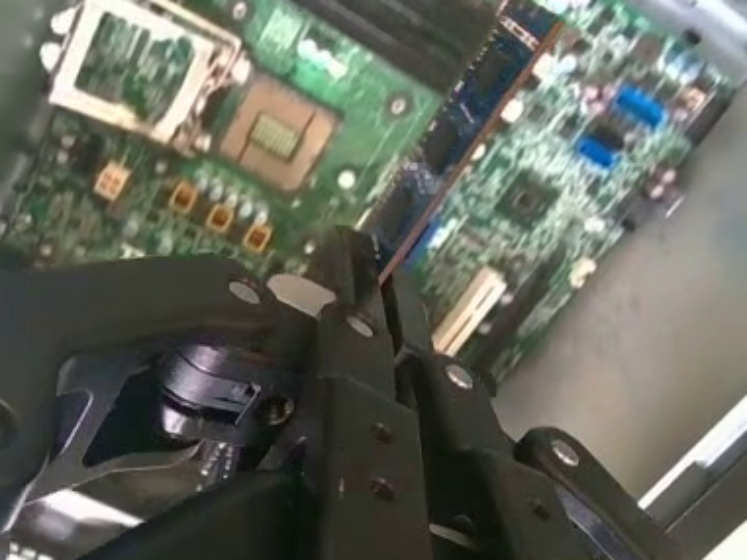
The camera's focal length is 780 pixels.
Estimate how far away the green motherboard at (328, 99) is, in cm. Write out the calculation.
Real span ~ 24.7 cm
Edge pixels: (74, 7), (636, 212)
Apparent span = sqrt((636 - 74)**2 + (212 - 7)**2) = 598 px
Distance from the camera = focal length * real span / apparent span = 780 * 24.7 / 598 = 32.2 cm
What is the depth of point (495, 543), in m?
0.09
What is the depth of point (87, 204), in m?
0.35
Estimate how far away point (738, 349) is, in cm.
26.0
